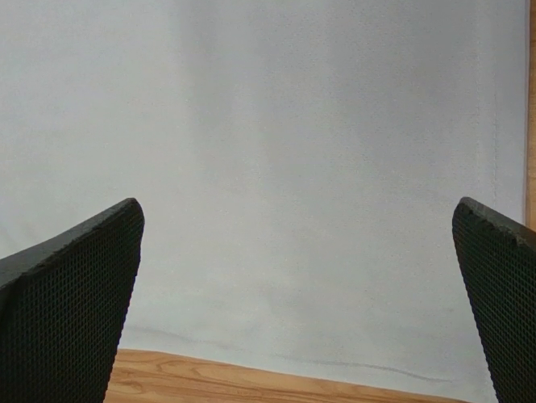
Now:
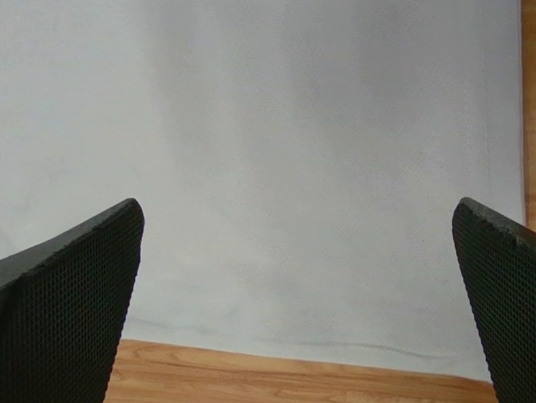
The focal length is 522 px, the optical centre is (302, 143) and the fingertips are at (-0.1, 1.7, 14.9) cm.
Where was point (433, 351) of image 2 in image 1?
[439, 374]
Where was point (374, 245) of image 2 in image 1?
[388, 272]
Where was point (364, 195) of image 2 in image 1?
[382, 226]
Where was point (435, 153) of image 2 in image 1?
[446, 191]
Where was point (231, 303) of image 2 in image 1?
[253, 320]
